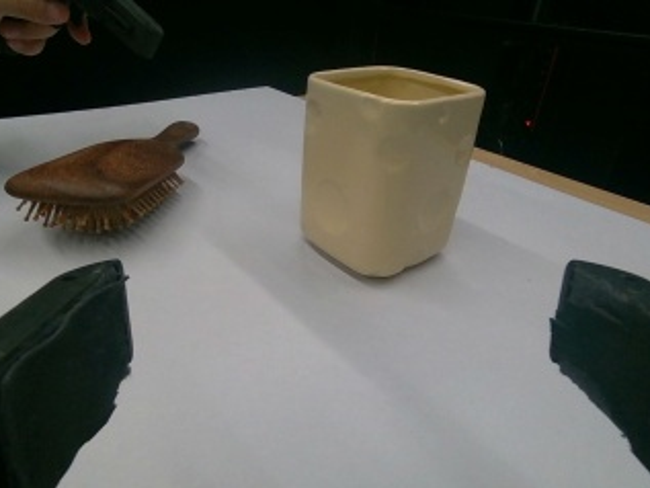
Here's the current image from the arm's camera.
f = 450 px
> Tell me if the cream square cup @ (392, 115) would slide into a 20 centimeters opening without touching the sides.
Yes
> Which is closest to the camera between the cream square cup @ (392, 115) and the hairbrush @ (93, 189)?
The cream square cup
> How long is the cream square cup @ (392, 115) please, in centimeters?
14 centimeters
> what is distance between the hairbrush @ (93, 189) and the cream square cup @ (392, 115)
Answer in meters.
0.18 meters
